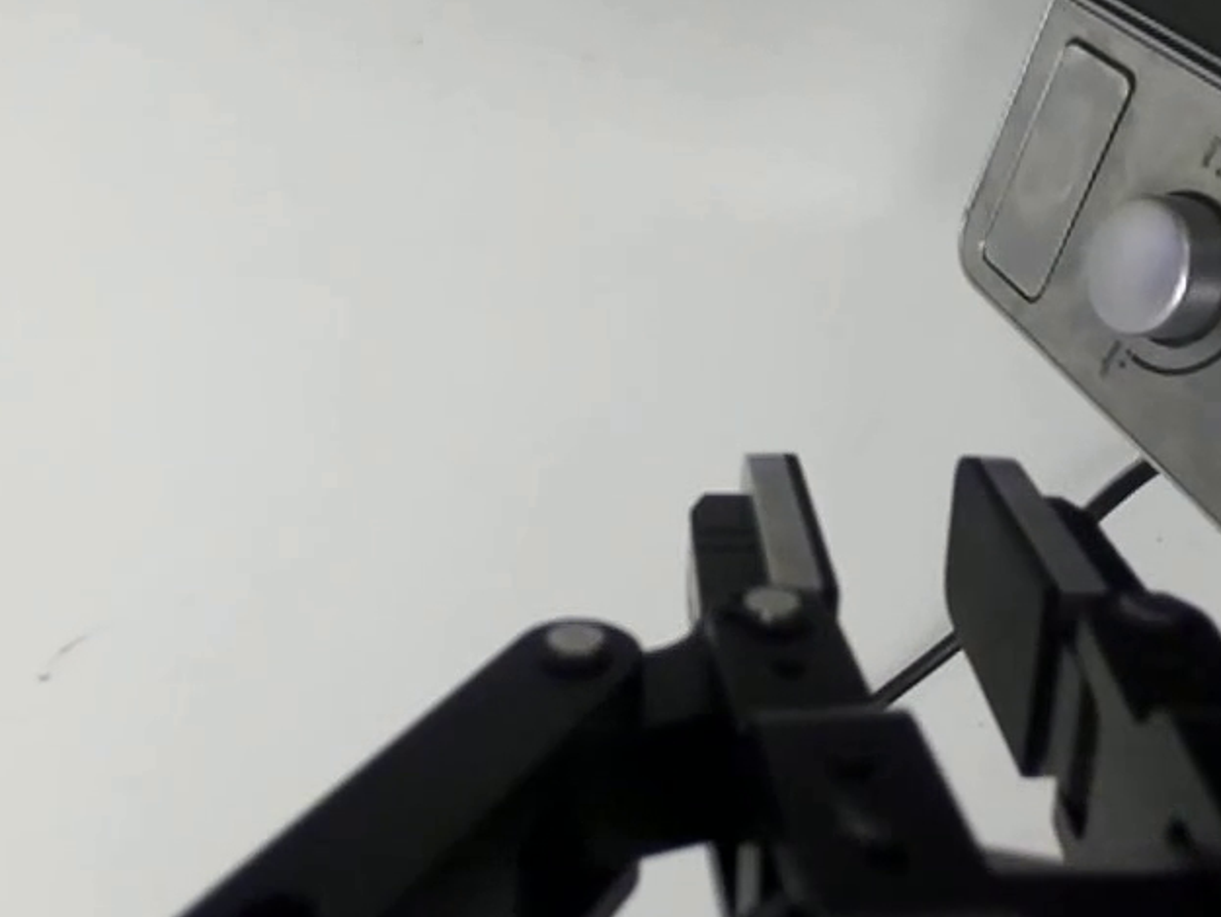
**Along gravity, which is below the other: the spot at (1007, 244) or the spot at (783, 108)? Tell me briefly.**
The spot at (783, 108) is lower.

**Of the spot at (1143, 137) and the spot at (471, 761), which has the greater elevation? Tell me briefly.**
The spot at (471, 761) is higher.

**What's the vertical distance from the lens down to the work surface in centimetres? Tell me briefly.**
The camera is at 28.4 cm.

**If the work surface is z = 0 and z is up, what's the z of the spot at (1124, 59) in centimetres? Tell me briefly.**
It's 4.6 cm up.

